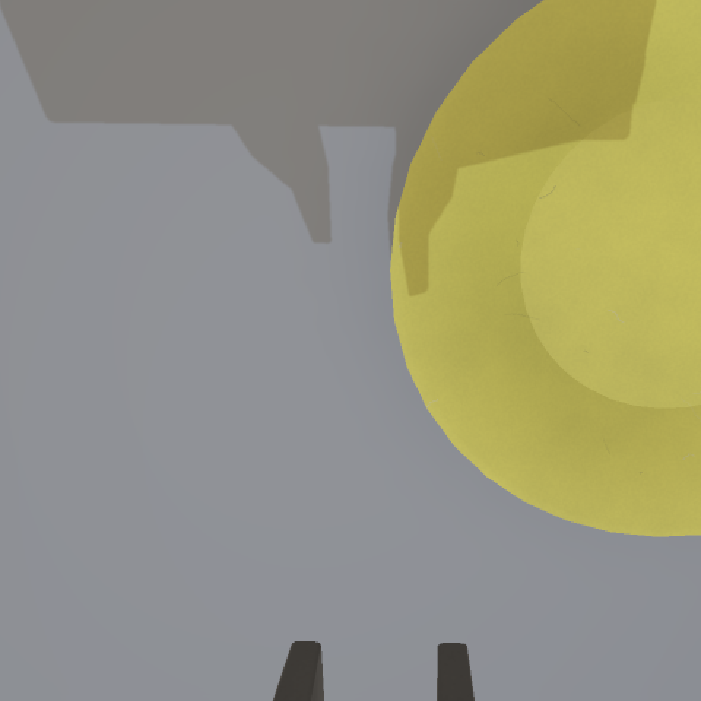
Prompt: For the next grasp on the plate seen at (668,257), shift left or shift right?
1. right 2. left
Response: 1

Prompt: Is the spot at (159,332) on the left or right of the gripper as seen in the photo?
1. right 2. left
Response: 2

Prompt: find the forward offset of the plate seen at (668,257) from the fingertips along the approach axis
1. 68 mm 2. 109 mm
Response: 2

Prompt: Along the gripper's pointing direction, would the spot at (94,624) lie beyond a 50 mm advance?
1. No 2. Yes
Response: 2

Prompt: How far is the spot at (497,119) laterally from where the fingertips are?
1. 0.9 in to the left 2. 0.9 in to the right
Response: 2

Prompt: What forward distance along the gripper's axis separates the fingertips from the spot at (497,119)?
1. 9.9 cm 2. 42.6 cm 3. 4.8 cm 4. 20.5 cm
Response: 1

